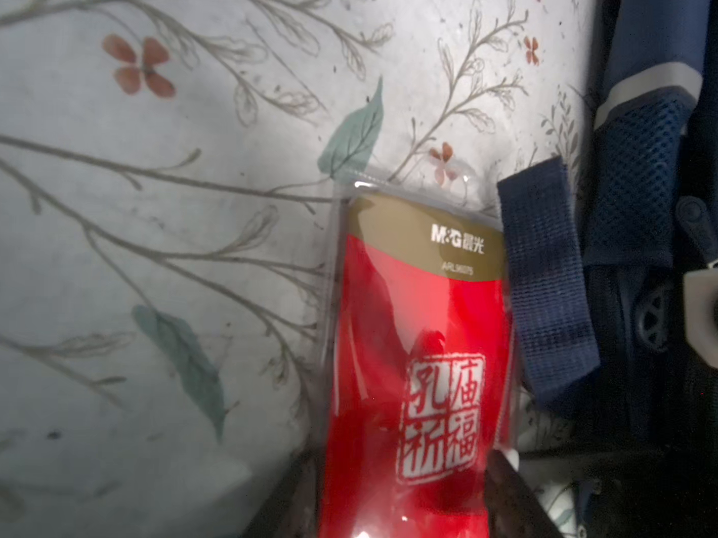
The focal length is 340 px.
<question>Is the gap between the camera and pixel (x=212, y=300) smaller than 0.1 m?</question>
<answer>Yes.</answer>
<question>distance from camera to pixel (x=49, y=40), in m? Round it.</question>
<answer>The depth is 0.07 m.</answer>
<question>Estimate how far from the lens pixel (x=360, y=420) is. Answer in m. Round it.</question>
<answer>0.09 m.</answer>
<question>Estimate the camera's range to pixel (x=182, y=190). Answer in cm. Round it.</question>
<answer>The depth is 8 cm.</answer>
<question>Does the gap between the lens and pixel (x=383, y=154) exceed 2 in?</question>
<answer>Yes.</answer>
